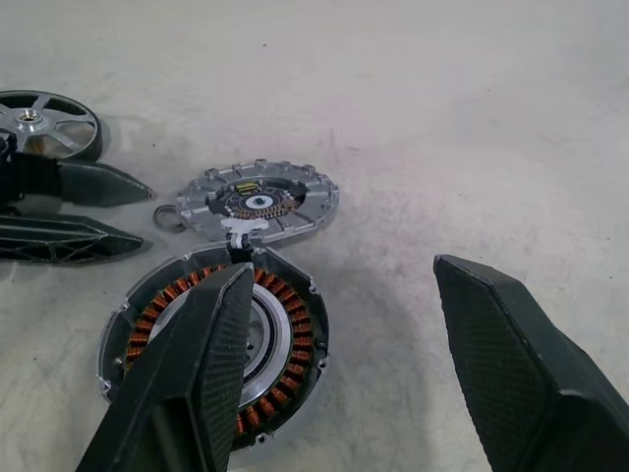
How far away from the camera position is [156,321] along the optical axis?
16.5 centimetres

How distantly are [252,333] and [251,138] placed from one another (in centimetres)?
16.4

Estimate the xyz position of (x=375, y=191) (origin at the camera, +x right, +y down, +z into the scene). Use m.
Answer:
(0.042, -0.027, 0.246)

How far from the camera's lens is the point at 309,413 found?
16.2cm

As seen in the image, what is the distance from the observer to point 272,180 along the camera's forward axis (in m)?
0.25

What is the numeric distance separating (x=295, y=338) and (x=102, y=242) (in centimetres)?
11.2

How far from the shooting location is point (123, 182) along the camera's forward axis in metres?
0.23

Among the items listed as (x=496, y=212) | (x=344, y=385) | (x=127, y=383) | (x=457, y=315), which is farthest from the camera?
(x=496, y=212)

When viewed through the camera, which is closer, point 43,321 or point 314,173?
point 43,321

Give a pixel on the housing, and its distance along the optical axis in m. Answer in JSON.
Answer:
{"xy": [279, 339], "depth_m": 0.161}

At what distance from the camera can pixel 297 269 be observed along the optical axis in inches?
6.97

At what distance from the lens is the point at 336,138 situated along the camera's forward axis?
28.0 centimetres

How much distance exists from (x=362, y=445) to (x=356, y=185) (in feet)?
0.49

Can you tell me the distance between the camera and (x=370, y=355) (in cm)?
17.7

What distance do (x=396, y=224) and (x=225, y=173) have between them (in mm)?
111

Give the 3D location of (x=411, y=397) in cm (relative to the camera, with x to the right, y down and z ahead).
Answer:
(4.4, 7.0, 16.5)

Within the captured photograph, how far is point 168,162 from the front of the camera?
10.58 inches

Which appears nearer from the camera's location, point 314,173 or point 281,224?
point 281,224
